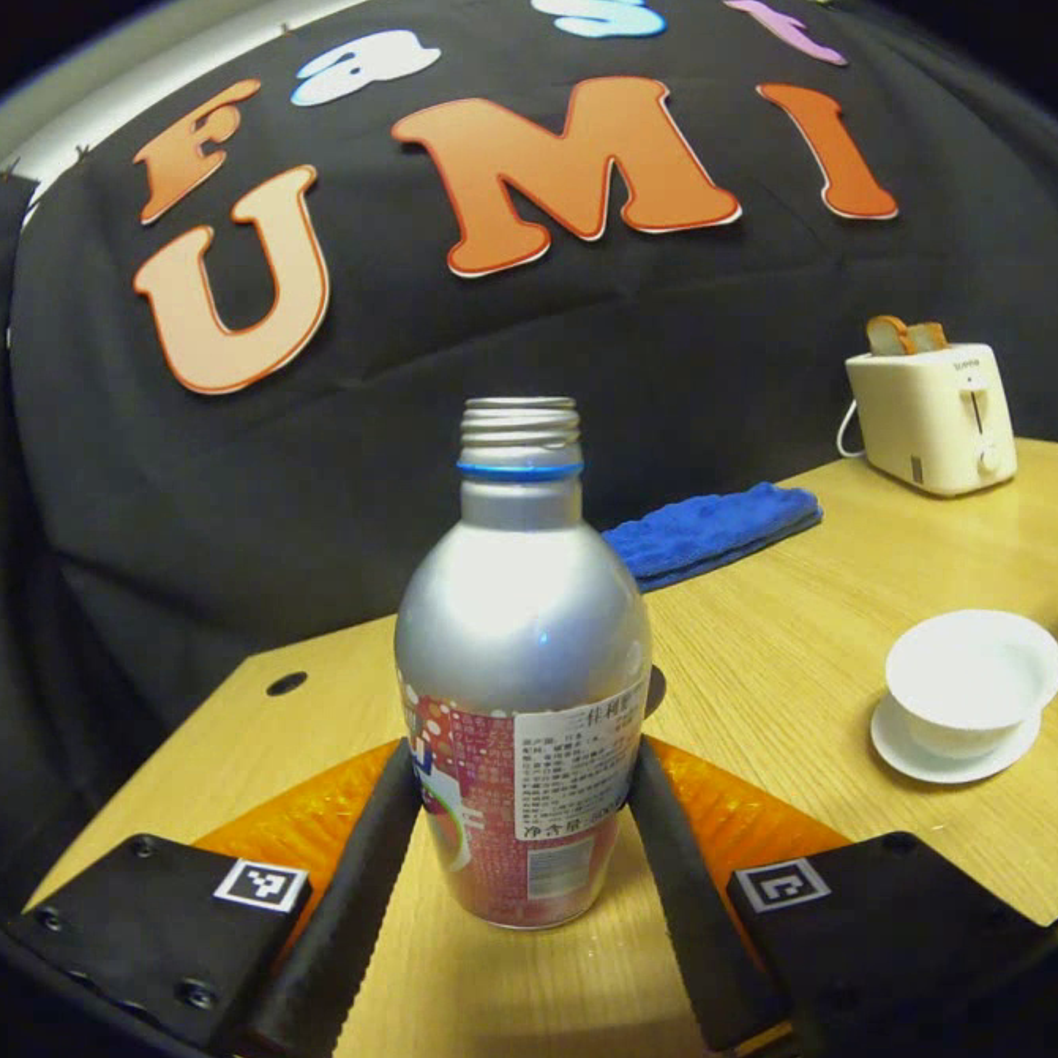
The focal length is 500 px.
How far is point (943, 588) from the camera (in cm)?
27.3
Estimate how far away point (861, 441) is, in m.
0.616
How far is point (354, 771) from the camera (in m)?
0.122
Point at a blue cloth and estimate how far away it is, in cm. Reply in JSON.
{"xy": [706, 528], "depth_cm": 47.8}
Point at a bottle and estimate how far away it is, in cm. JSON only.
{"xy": [523, 646], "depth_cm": 9.6}
